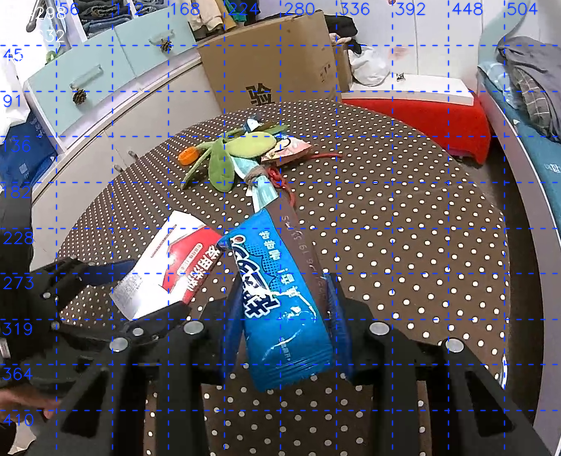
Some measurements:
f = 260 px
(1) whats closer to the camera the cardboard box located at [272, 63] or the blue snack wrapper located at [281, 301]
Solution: The blue snack wrapper is in front.
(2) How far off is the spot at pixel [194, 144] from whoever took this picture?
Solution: Estimated at 38.5 centimeters.
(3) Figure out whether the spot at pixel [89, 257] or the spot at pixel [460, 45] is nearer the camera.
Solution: It's the spot at pixel [89, 257].
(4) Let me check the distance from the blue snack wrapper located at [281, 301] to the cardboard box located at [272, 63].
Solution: Best guess: 90.9 centimeters.
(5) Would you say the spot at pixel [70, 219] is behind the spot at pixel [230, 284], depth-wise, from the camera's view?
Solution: Yes.
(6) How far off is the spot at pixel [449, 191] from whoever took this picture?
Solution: Maybe 18.6 centimeters.
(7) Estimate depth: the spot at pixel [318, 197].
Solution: About 22.5 centimeters.
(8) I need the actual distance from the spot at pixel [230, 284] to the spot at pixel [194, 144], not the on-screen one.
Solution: About 28.3 centimeters, straight-line.
